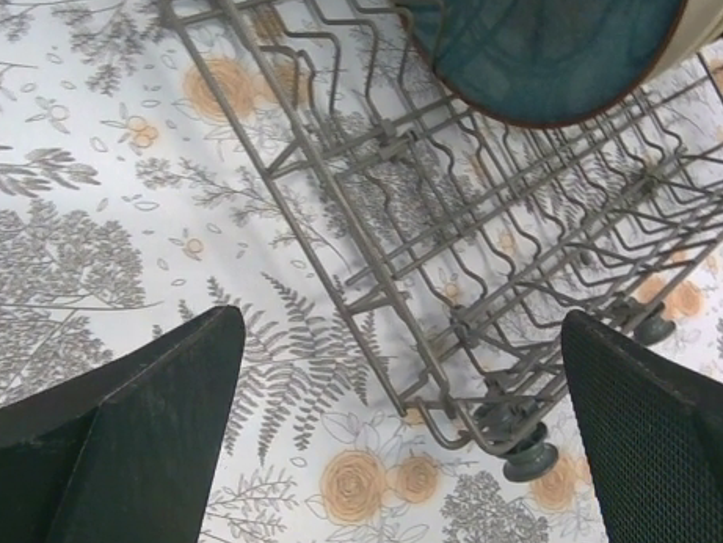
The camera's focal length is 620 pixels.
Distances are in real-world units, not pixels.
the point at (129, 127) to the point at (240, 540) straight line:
22.2 centimeters
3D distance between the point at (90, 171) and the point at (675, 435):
30.6 centimeters
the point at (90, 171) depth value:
31.9 centimeters
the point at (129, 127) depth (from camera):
33.1 centimeters
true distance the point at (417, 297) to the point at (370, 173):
8.4 centimeters
